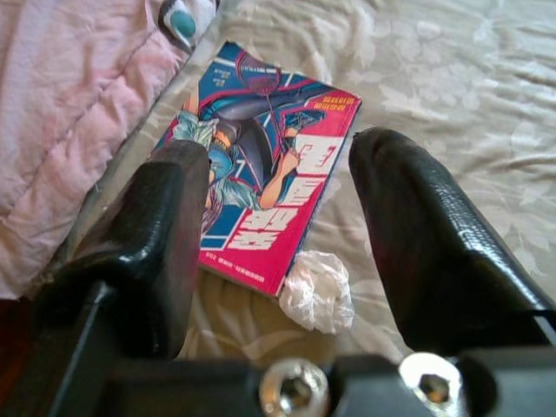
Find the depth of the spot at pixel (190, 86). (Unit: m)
0.349 m.
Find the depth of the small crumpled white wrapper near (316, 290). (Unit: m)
0.240 m.
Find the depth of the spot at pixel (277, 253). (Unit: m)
0.265 m.
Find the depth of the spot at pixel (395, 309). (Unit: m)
0.080 m.
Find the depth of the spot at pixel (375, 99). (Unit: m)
0.347 m.
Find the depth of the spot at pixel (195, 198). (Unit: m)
0.080 m.
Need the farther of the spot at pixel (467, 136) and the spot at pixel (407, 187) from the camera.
The spot at pixel (467, 136).
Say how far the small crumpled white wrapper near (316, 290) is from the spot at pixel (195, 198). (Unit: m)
0.177 m.
